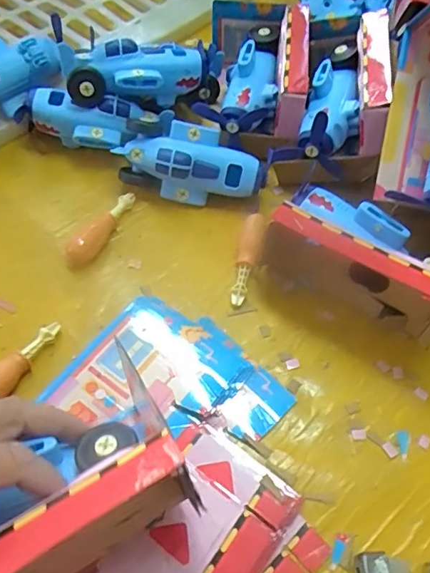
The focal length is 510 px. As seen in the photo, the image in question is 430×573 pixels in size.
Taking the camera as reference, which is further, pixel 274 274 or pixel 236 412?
pixel 274 274

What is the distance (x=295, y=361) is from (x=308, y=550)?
14.3 cm

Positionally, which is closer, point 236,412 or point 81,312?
point 236,412

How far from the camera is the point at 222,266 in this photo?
1.570 feet

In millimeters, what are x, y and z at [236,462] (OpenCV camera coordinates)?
(16, 131, 383)

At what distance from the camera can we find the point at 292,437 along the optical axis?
0.403 metres

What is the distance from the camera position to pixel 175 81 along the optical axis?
1.722 feet

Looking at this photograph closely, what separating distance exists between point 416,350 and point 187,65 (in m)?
0.358

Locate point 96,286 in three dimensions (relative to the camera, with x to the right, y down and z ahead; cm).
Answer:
(-11.0, 0.0, 47.4)

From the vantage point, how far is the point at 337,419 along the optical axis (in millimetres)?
412

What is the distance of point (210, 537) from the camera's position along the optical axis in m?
0.350

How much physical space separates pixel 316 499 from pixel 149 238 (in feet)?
0.906

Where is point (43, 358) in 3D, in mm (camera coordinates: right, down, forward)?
(-145, 61, 434)

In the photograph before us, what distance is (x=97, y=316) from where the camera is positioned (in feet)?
1.501

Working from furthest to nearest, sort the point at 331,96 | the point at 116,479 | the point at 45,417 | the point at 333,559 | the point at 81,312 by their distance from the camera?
the point at 331,96, the point at 81,312, the point at 333,559, the point at 45,417, the point at 116,479

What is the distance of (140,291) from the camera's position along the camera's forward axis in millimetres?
475

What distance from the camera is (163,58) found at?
1.708 ft

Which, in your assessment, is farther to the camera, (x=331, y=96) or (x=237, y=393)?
(x=331, y=96)

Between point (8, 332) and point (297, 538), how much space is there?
11.23 inches

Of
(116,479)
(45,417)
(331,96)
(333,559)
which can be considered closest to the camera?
(116,479)

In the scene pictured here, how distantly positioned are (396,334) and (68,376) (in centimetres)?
28.2

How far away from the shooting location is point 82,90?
496 mm

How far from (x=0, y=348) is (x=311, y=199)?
11.67 inches
